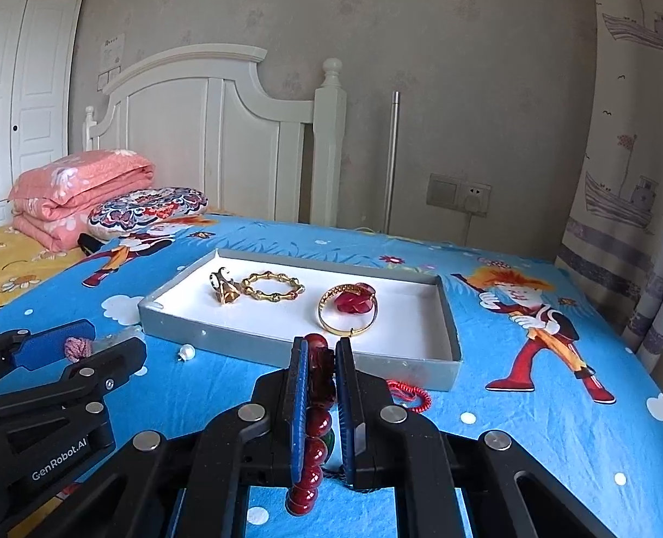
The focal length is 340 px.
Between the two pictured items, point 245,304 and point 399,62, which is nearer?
point 245,304

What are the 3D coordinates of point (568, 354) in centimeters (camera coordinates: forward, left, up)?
(29.7, -26.4, -9.5)

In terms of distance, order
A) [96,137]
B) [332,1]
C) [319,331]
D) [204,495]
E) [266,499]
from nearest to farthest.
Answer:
[204,495]
[266,499]
[319,331]
[332,1]
[96,137]

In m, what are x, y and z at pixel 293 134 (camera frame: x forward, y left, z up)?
(0.946, 0.111, 0.403)

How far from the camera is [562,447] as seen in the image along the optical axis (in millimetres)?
185

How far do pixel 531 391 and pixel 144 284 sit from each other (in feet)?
1.476

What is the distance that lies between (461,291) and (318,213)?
616mm

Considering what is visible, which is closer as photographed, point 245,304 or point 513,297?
point 245,304

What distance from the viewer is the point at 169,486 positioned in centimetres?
6.0

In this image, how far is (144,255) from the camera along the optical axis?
0.465 meters

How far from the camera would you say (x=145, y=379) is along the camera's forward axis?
234mm

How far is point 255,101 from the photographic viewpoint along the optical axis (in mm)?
959

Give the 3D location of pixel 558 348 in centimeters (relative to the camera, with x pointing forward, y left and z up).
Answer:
(31.0, -25.7, -9.0)

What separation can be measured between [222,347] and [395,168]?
69.7 cm

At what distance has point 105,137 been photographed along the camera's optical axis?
4.421ft

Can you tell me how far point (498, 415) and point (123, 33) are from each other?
203.4cm

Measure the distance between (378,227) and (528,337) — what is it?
68.8 centimetres

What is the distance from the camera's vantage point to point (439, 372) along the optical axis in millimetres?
244

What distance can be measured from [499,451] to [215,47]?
1239 millimetres

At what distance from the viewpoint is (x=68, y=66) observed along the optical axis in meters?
1.374

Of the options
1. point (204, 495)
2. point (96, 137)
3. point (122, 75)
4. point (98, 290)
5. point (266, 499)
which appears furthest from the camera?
point (96, 137)

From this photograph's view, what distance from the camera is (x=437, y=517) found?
46 mm

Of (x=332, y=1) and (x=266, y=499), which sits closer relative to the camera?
(x=266, y=499)
